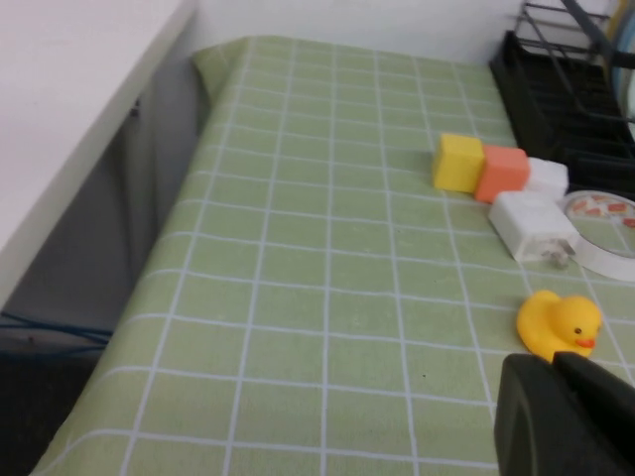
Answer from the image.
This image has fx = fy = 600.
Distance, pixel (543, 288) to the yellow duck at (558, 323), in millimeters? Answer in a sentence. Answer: Pixel (543, 288) and the yellow duck at (558, 323) sit about 72 mm from each other.
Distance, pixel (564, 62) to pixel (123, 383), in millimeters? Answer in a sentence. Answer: Pixel (564, 62) and pixel (123, 383) sit about 682 mm from each other.
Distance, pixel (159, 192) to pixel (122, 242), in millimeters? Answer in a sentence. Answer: Pixel (159, 192) and pixel (122, 242) sit about 111 mm from each other.
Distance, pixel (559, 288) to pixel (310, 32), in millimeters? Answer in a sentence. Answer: Pixel (559, 288) and pixel (310, 32) sit about 494 mm from each other.
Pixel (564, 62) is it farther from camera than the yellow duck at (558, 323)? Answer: yes
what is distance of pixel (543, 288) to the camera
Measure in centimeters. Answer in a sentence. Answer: The range from the camera to pixel (543, 288) is 44.3 cm.
